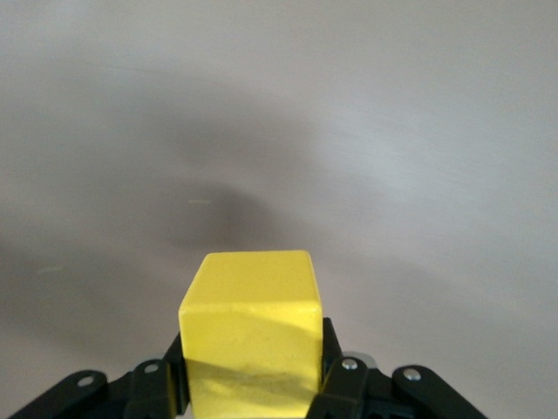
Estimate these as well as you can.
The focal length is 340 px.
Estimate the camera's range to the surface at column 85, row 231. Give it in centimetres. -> Approx. 29.1 centimetres.
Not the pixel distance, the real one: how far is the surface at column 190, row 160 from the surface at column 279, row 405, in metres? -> Approx. 0.202 metres.
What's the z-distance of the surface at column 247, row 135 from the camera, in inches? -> Approx. 10.4 inches.
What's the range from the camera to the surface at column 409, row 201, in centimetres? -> Approx. 26.4 centimetres.
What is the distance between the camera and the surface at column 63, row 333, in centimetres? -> Approx. 31.1 centimetres.
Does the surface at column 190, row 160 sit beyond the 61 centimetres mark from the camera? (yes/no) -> No.
